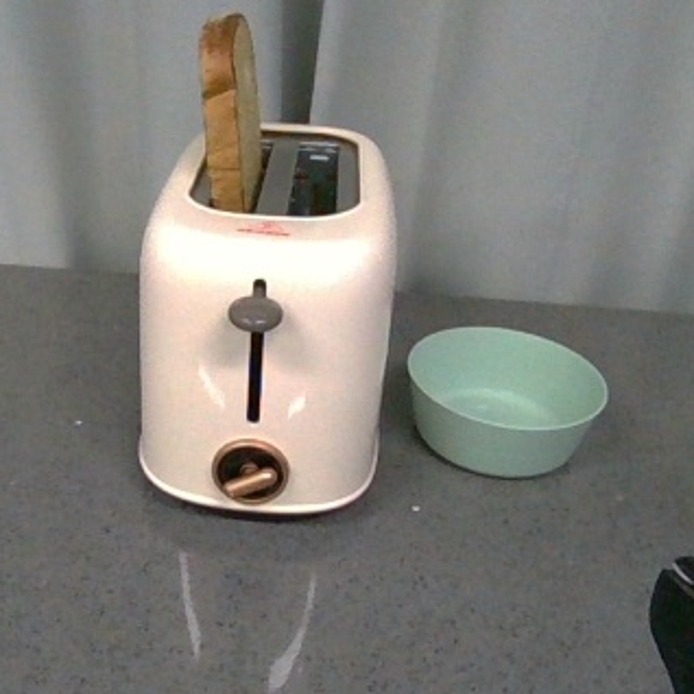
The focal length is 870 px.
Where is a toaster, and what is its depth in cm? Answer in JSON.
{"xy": [269, 300], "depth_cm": 38.6}
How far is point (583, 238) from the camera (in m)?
0.701
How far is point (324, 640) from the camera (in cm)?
40.5
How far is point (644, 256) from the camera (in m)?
0.706
